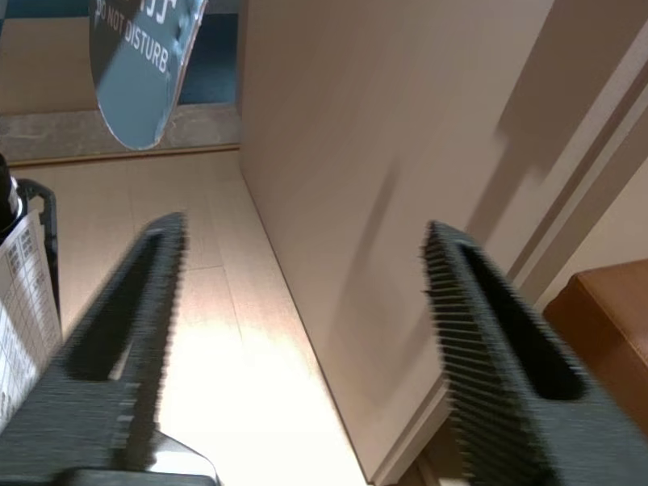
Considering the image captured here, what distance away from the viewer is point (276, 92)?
105.1cm

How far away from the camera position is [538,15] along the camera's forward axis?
1.418ft

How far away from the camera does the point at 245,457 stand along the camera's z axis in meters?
0.914

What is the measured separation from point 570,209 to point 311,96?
532 millimetres

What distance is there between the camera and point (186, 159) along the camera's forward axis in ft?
4.743

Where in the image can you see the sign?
[142,64]

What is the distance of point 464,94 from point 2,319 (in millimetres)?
446

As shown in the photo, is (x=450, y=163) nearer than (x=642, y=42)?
No

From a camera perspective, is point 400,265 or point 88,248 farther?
point 88,248

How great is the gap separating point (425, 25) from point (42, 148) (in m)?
1.231

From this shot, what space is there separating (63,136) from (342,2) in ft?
3.487

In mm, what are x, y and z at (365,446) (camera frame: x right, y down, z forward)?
(67, 350, 893)

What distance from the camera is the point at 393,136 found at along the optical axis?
0.661m

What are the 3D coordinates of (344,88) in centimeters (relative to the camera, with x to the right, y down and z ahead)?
(2.6, -22.1, 76.3)

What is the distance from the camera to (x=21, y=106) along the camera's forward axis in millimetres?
1514

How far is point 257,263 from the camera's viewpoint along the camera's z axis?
48.09 inches

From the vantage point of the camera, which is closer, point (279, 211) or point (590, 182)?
point (590, 182)

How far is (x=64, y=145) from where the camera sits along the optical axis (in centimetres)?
141.6
